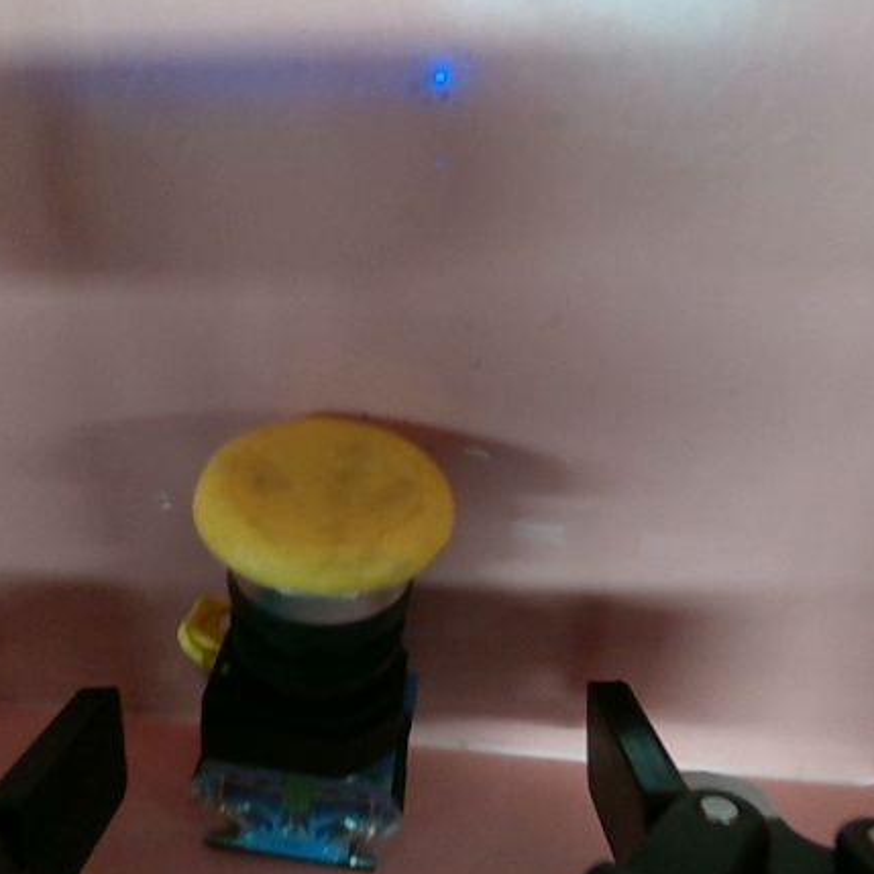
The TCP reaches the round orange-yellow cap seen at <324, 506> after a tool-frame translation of 0.2 centimetres left, 5.0 centimetres up and 3.9 centimetres back.
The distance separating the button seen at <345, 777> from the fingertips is 3.2 centimetres.
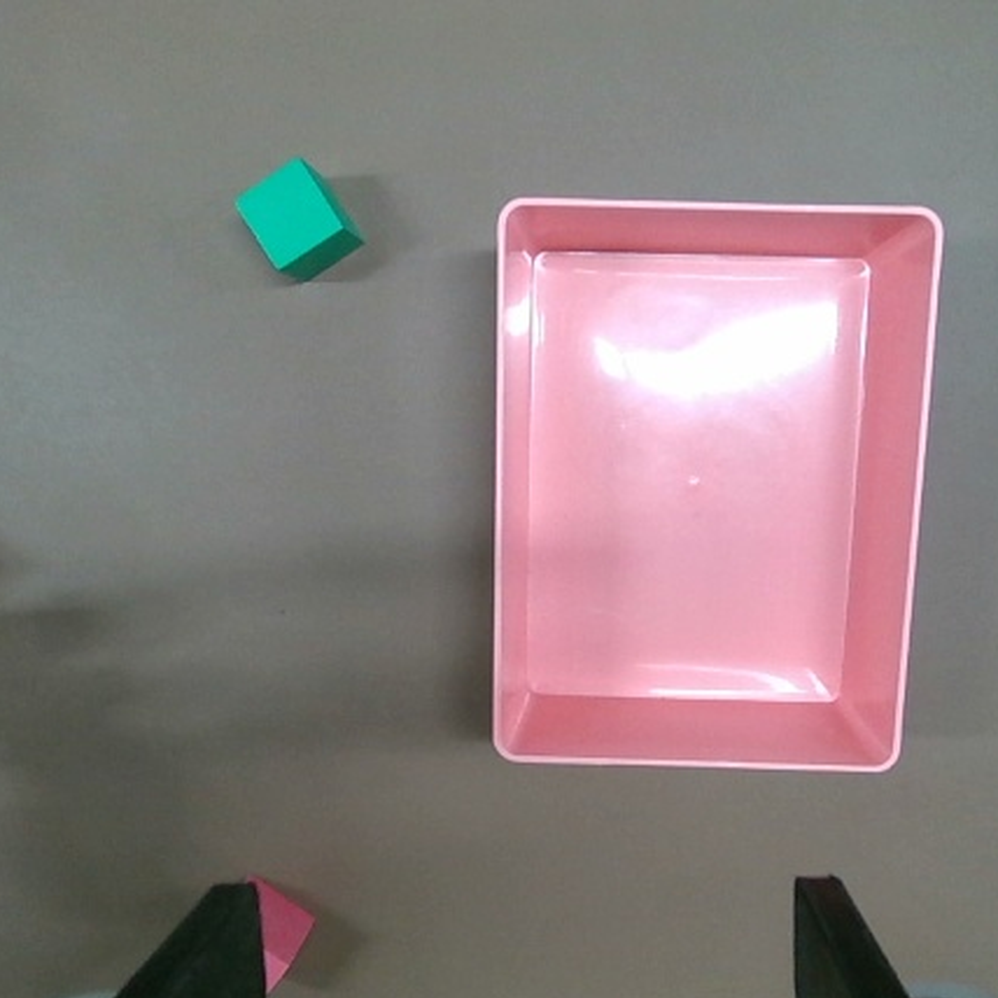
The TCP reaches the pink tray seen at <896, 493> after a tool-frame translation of 19.7 centimetres right, 5.8 centimetres up and 37.9 centimetres forward.
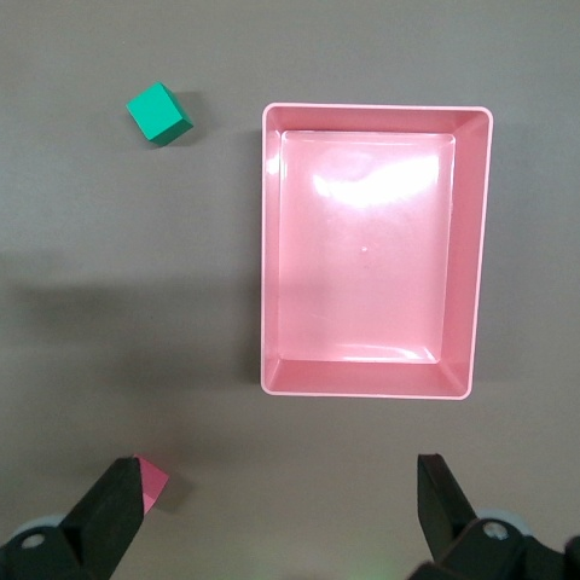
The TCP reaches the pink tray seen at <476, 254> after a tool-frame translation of 19.5 centimetres right, 6.0 centimetres up and 35.3 centimetres forward.
